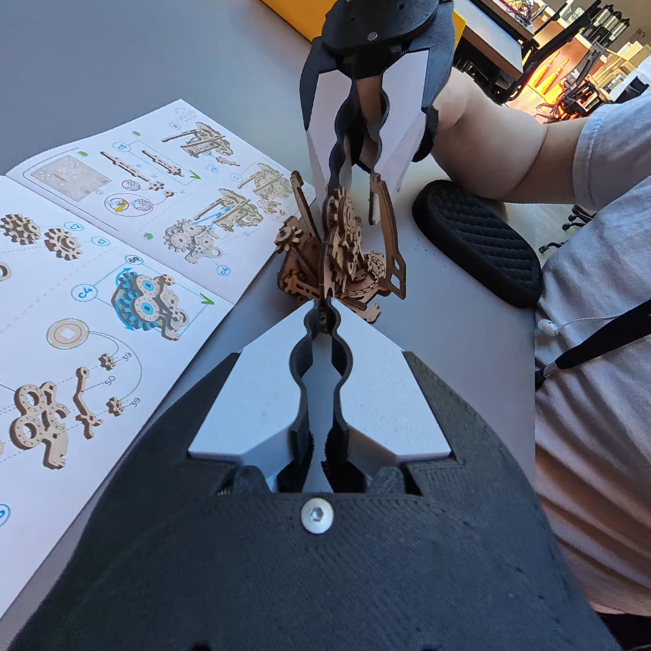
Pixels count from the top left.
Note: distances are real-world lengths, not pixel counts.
The vector from the spot at <55, 447> to the spot at <55, 538> has a length of 0.033 m.
The vector from the spot at <87, 292> to the spot at <230, 355> has a length of 0.102 m.
The vector from the spot at <455, 411> to the spot at <634, 268> has a length of 0.304 m.
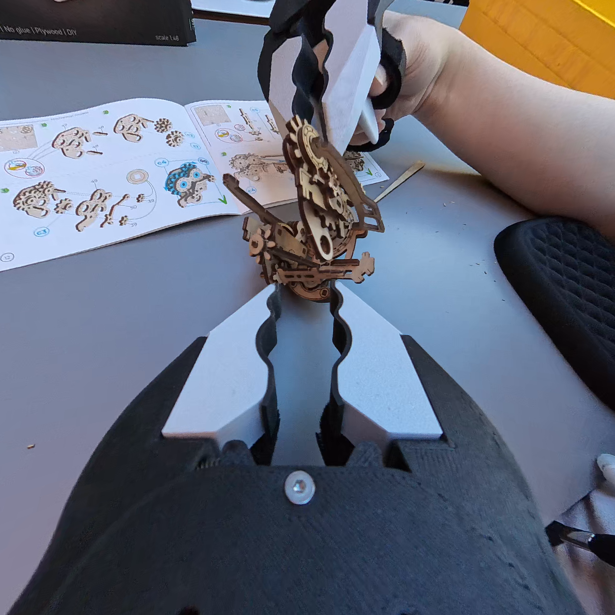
The vector from the spot at <229, 420> to the spot at <450, 213> has a length of 0.273 m.
The vector from the spot at <361, 191> to the spot at <582, 297> has a length of 0.214 m.
The vector from the spot at <329, 281> to the spot at <204, 100> has a length of 0.247 m.
